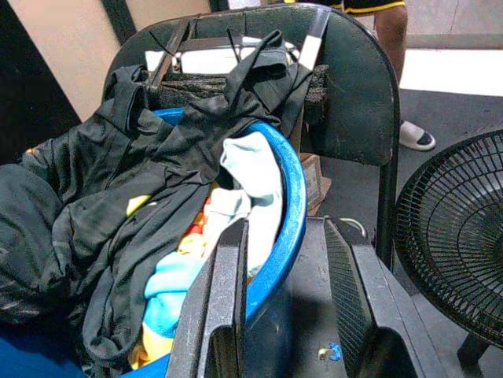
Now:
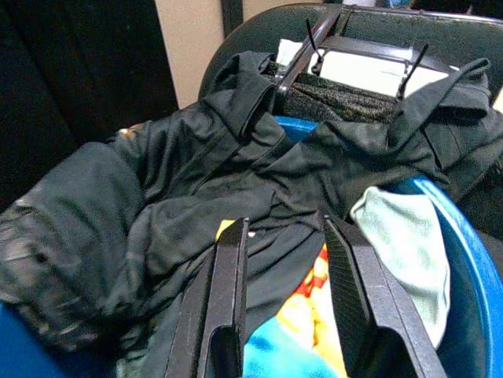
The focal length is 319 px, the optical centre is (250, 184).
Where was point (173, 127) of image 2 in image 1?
[72, 139]
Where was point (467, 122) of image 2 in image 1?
[278, 75]
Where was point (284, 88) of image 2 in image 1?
[156, 87]
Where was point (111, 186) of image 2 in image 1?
[26, 194]
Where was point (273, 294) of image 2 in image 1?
[171, 236]
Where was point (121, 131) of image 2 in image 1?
[26, 152]
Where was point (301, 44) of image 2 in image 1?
[162, 52]
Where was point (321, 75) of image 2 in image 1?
[182, 71]
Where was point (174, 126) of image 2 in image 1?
[72, 138]
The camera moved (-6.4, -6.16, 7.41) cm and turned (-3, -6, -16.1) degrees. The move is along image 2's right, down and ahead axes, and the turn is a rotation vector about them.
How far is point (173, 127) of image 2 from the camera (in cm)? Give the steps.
Same point in image 1: (72, 139)
Lens distortion: small
Corrected for the turn = (72, 139) rotated by (3, 6, 16.1) degrees = (132, 83)
Parallax in y = 83 - 127 = -44 px
Pixels from centre = 83 - 184 = -101 px
Depth = (focal length * move down - pixels from centre * move ahead) / parallax = (319 * (-6.16) - (-101) * 7.41) / (-44) = (-1965.04 - (-748.41)) / (-44) = -1216.63 / (-44) = 27.7 cm
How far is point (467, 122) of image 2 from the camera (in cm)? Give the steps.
Same point in image 1: (278, 75)
Lens distortion: small
Corrected for the turn = (278, 75) rotated by (3, 6, 16.1) degrees = (345, 71)
Parallax in x = 345 - 467 = -122 px
Pixels from centre = 345 - 250 = 95 px
Depth = (focal length * move right - pixels from centre * move ahead) / parallax = (319 * (-6.4) - 95 * 7.41) / (-122) = (-2041.6 - 703.95) / (-122) = -2745.55 / (-122) = 22.5 cm
